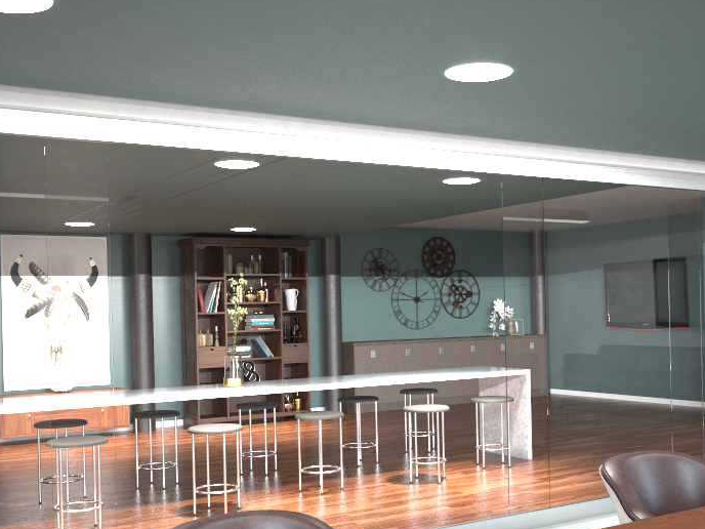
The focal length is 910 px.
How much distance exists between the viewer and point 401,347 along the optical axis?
35.4 ft

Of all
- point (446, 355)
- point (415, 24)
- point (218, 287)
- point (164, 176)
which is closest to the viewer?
point (415, 24)

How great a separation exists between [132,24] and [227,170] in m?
2.76

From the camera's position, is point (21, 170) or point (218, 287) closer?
point (21, 170)

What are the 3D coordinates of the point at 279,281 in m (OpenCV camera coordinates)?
(-0.79, 0.19, 9.98)

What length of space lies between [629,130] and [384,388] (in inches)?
262

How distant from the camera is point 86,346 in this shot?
3.67 metres

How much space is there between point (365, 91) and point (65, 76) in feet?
3.59

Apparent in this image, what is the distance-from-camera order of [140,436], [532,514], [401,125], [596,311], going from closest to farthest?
[401,125] → [532,514] → [596,311] → [140,436]

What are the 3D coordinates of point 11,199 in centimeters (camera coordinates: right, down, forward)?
(-128, -24, 357)

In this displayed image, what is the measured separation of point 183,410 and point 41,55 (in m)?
7.12

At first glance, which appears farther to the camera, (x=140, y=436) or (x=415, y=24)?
(x=140, y=436)

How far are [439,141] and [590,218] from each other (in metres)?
1.14

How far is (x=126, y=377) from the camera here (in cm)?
960

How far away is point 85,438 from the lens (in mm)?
3649

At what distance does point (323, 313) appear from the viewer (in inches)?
418

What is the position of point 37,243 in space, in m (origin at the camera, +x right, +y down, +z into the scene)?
(-1.20, -0.08, 3.60)

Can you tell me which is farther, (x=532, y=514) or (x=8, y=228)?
(x=532, y=514)

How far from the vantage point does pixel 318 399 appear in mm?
10673

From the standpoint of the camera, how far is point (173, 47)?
300cm

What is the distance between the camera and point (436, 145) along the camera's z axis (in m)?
4.44

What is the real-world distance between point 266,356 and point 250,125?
6.22m

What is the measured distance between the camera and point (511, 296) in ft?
15.6
